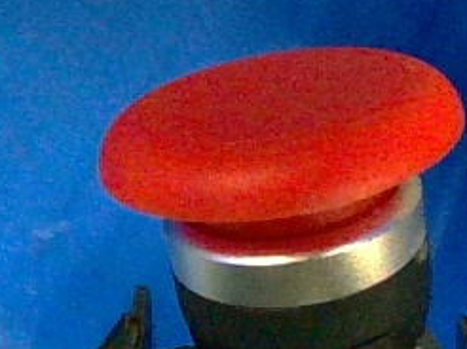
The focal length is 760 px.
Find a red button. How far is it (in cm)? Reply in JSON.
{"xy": [298, 135], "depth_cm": 7.3}
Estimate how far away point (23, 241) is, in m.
0.350
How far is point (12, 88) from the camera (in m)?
0.379
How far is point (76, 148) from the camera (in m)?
0.378
